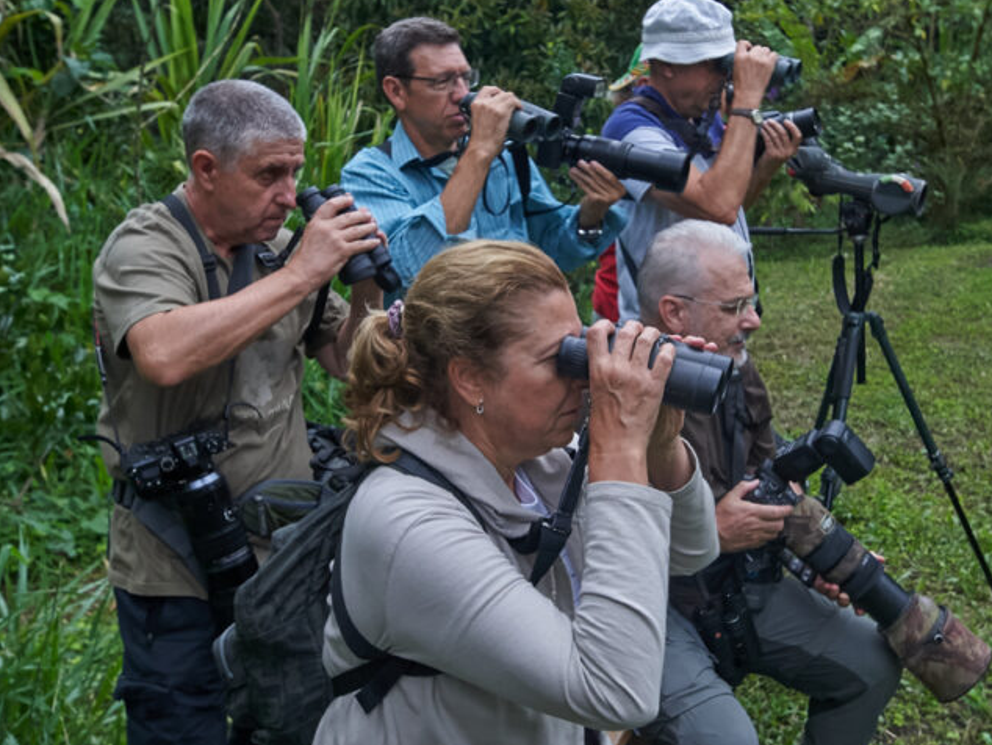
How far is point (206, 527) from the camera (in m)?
2.44
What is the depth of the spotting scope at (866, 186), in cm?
353.1
